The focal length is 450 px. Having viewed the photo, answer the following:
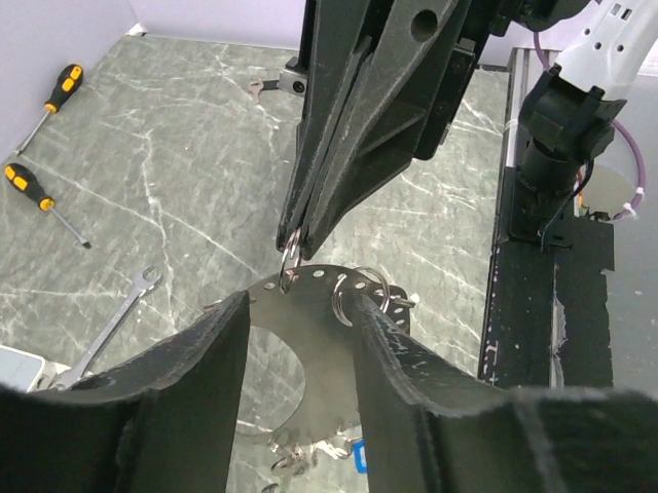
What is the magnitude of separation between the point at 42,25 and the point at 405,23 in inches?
30.07

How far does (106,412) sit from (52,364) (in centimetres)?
49.4

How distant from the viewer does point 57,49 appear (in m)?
0.709

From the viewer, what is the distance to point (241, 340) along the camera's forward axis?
13.6 centimetres

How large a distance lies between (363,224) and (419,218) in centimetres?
6.9

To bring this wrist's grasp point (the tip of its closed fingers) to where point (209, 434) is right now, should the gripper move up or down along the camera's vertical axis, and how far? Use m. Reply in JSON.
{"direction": "down", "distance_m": 0.028}

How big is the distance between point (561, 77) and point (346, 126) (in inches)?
15.24

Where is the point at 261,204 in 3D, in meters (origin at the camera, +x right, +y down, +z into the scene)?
(-0.087, -0.053, 0.571)

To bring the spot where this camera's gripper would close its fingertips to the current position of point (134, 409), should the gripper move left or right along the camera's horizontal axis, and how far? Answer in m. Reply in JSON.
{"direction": "left", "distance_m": 0.019}

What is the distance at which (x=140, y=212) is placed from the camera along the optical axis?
0.576 m

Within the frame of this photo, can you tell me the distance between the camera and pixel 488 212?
54.2 cm

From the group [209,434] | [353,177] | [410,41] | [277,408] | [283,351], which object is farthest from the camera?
[283,351]

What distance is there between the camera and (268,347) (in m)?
0.459

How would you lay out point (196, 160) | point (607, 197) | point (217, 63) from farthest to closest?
point (217, 63), point (196, 160), point (607, 197)

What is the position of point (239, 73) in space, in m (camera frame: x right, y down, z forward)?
(-0.151, -0.289, 0.739)

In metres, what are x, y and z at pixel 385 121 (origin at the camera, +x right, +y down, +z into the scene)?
(0.020, -0.046, 0.163)

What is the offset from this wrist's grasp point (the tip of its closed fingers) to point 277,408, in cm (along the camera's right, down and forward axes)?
(-4.0, 13.7, 27.4)

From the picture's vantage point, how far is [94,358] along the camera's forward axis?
0.463 meters

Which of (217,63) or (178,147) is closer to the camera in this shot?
(178,147)

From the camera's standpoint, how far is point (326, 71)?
14.2cm

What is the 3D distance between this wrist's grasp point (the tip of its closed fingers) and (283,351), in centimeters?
32.2

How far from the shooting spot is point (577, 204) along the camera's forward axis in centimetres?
53.8

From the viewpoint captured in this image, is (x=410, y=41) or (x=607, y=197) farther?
(x=607, y=197)

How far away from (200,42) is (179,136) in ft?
0.828

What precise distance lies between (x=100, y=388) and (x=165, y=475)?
0.067 ft

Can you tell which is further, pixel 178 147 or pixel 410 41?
pixel 178 147

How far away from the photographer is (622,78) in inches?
15.99
